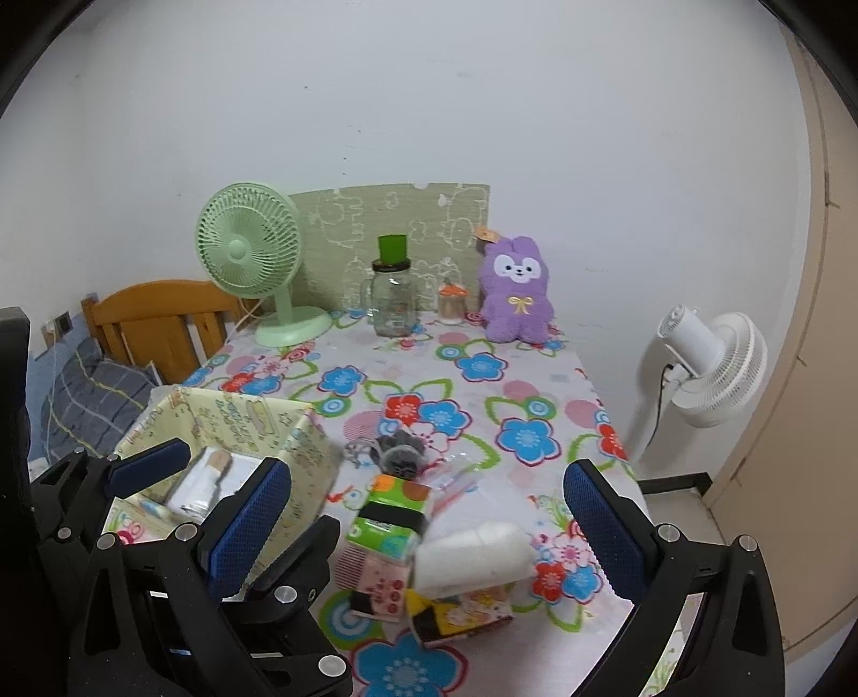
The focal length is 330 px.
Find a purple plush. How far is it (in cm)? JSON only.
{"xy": [515, 289], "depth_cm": 57.2}
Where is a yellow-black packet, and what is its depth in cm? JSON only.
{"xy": [462, 611], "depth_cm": 19.1}
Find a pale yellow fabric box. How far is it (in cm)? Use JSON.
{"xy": [236, 418], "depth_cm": 30.7}
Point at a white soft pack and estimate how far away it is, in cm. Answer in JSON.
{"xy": [471, 551], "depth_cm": 21.3}
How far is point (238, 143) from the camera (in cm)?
54.9
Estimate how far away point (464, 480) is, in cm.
31.3
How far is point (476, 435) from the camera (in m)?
0.390
